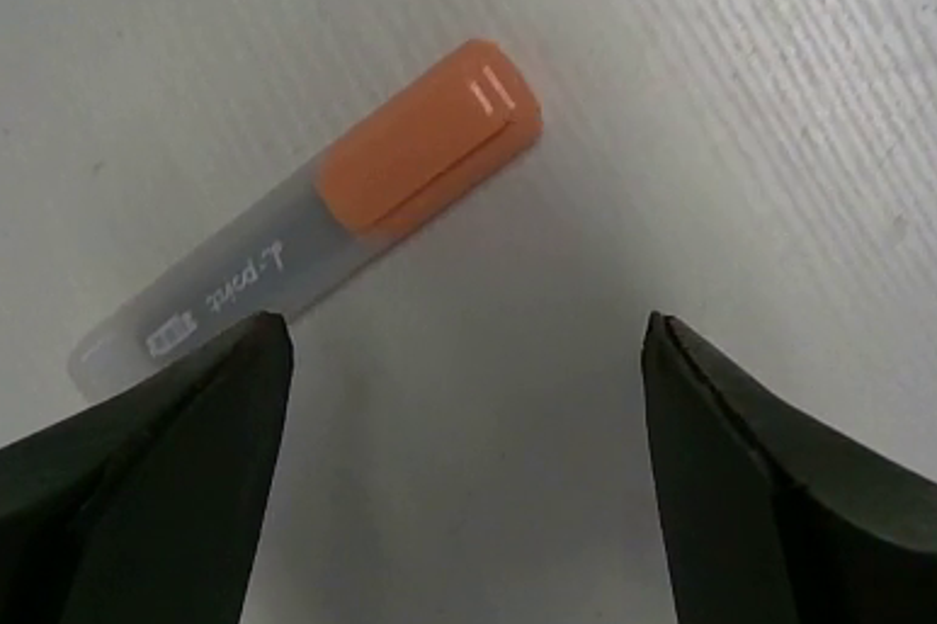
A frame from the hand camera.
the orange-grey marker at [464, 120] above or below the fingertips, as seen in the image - above
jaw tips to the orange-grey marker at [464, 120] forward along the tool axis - 0.052 metres
